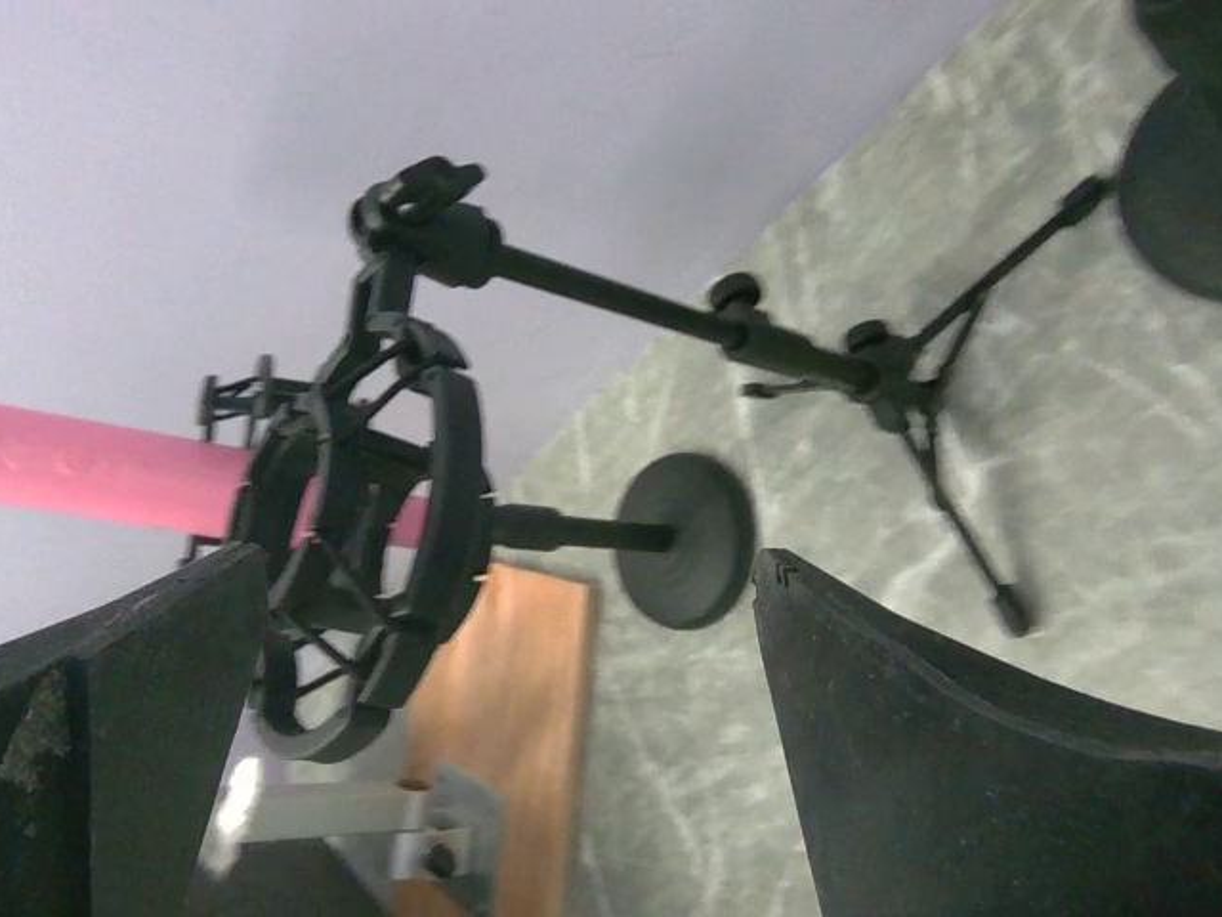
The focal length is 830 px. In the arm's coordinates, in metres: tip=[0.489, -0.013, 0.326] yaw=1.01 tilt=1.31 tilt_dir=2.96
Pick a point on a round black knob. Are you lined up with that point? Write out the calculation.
Round black knob: pixel (736, 291)
Spot straight below the gripper: (1161, 610)
Offset right in the image ≈ -0.068 m
Offset up in the image ≈ 0.118 m
Image right, in the arm's axes = (cos(yaw), sin(yaw)) = (cos(1.01), sin(1.01)) = (0.532, 0.847)
Image up, in the arm's axes = (-sin(yaw), cos(yaw)) = (-0.847, 0.532)
Move = offset right × image right + offset up × image up = -0.068 × (0.532, 0.847) + 0.118 × (-0.847, 0.532) = (-0.136, 0.005) m
New position = tip + move = (0.489, -0.013) + (-0.136, 0.005) = (0.353, -0.008) m
Distance to move = √((-0.136)² + 0.005²) = 0.136 m
Lined up (within 0.02 m)? 0.136 ≥ 0.02, so no
